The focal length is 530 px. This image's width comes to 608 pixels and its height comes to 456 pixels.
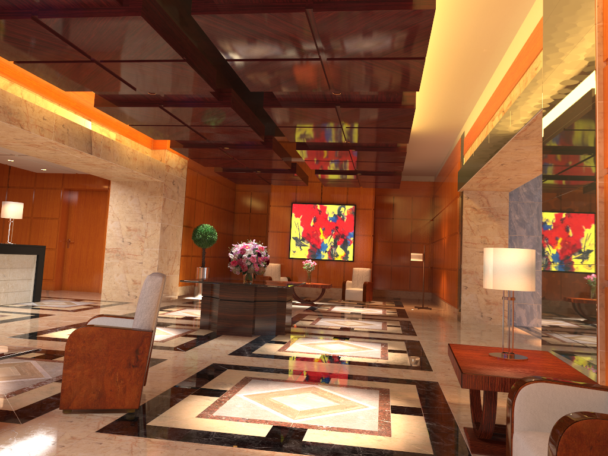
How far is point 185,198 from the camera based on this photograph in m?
14.2

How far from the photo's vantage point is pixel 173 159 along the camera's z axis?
41.1ft

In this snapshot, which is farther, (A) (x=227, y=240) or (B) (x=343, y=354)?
(A) (x=227, y=240)

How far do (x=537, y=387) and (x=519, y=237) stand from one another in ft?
29.5

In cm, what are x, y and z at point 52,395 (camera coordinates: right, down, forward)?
(-193, 144, 403)

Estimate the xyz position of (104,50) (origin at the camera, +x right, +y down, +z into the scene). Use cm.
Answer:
(-216, -170, 572)

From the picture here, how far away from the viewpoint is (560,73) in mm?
4686

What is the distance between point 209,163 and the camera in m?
12.5

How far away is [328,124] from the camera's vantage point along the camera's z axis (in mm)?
8358

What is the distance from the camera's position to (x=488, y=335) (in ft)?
29.5

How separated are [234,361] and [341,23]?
11.9 ft

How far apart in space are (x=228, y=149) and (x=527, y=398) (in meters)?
8.87

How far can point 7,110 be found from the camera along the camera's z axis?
7.04 metres

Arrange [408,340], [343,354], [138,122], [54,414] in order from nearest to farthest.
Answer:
1. [54,414]
2. [343,354]
3. [408,340]
4. [138,122]

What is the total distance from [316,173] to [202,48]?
5.96 meters

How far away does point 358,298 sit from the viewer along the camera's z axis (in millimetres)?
14744

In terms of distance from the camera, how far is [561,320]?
4447mm

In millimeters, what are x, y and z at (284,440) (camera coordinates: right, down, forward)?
(-120, 1456, 3284)

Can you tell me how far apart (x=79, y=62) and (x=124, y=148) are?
4.17 metres

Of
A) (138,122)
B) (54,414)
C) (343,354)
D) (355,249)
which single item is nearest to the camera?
(54,414)

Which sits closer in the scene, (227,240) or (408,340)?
(408,340)

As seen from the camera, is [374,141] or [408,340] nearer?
[408,340]

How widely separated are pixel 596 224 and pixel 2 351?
402 centimetres
